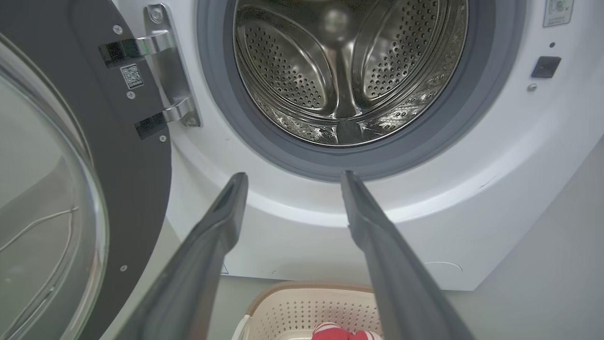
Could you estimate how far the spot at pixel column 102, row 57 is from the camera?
Approx. 19.7cm

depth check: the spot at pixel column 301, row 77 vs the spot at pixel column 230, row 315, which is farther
The spot at pixel column 301, row 77

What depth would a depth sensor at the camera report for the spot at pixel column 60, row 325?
Approx. 18.3cm

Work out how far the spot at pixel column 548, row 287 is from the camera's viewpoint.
Approx. 51.5cm

